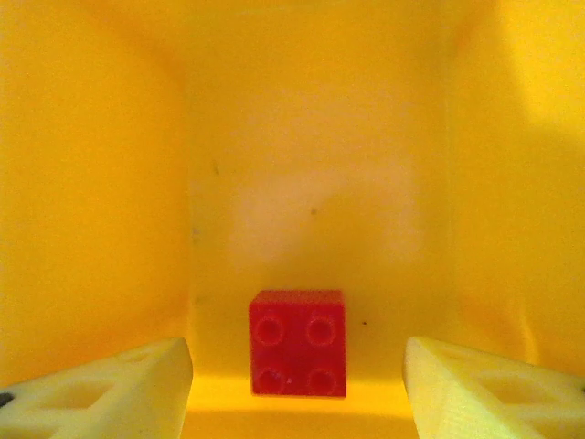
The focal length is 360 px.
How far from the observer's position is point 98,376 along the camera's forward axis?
0.071 metres

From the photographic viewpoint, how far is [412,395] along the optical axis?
0.283ft

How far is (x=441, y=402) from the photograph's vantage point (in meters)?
0.070

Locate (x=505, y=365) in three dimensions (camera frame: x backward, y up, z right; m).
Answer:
(-0.072, -0.029, 0.044)

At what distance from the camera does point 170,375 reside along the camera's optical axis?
0.081m

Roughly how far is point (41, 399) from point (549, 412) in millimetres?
85

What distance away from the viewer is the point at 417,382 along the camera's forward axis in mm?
83

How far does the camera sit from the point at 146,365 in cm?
7.4

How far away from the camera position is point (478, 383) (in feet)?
0.218

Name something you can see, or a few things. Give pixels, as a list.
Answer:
- yellow bin (91,184)

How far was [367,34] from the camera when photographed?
11.6cm

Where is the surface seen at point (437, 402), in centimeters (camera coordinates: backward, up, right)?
(-7.3, -3.7, 3.0)

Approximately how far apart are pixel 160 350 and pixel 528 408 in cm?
7.2
